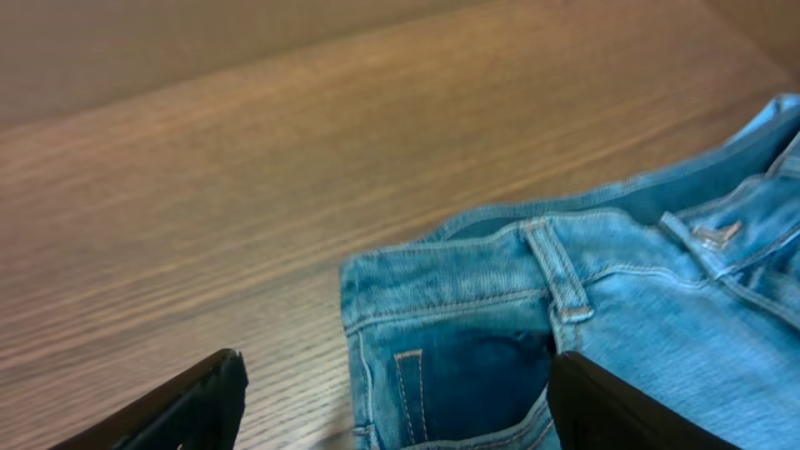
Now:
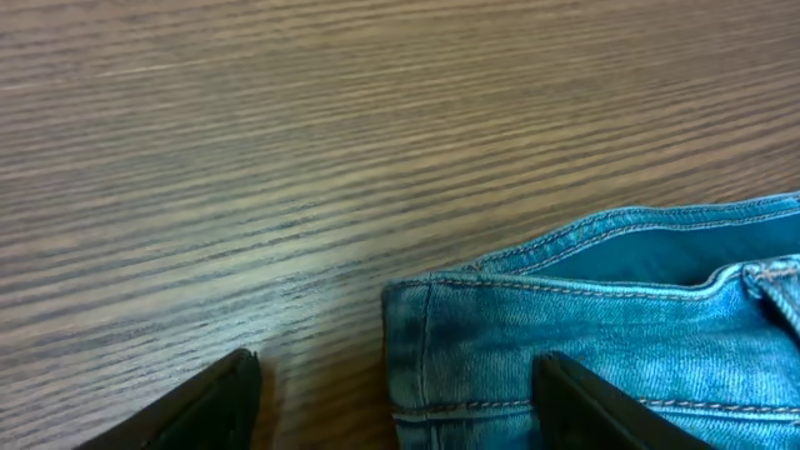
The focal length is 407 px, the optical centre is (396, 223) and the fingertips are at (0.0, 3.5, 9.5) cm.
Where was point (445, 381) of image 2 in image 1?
[363, 306]
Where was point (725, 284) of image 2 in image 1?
[508, 236]
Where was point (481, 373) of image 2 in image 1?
[381, 299]
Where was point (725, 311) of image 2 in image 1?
[507, 250]
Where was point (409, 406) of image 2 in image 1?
[349, 325]
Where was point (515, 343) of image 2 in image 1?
[398, 282]
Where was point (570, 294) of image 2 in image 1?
[423, 252]
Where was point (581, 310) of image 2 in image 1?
[431, 260]
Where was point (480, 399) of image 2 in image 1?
[380, 312]
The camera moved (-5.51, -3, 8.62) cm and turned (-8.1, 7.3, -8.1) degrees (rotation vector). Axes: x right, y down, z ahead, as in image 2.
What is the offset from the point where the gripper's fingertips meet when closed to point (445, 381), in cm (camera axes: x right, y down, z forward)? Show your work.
In image 1: (363, 306)
Lens distortion: small
With the camera's turn undone = (363, 306) rotated by (8.1, -7.3, 8.1) degrees = (304, 239)
Parallax in y = 239 - 381 = -142 px
Pixels from centre = 239 - 223 = 16 px
Depth = (focal length * move down - pixels from centre * move ahead) / parallax = (407 * (-3) - 16 * 8.62) / (-142) = (-1221 - 137.92) / (-142) = -1358.92 / (-142) = 9.6 cm
Right of the camera = (x - centre x) * depth / focal length = (445 - 396) * 9.6 / 407 = 1.2 cm
Down from the camera = (y - centre y) * depth / focal length = (381 - 223) * 9.6 / 407 = 3.7 cm
Offset = (right, down, depth) - fingertips = (1.2, 3.7, 9.6) - (0.0, 3.5, 9.5) = (1.2, 0.2, 0.1) cm
Between the fingers? yes
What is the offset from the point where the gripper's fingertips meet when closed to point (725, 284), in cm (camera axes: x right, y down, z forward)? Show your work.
In image 1: (508, 236)
Lens distortion: small
With the camera's turn undone = (508, 236) rotated by (8.1, -7.3, 8.1) degrees = (455, 191)
Parallax in x = 455 - 725 = -270 px
Pixels from centre = 455 - 396 = 59 px
Depth = (focal length * move right - pixels from centre * move ahead) / parallax = (407 * (-5.51) - 59 * 8.62) / (-270) = (-2242.57 - 508.58) / (-270) = -2751.15 / (-270) = 10.2 cm
Right of the camera ≈ 8.4 cm
Down from the camera ≈ 1.5 cm
Offset = (right, down, depth) - fingertips = (8.4, 1.5, 10.2) - (0.0, 3.5, 9.5) = (8.4, -2.0, 0.7) cm
Between the fingers? no
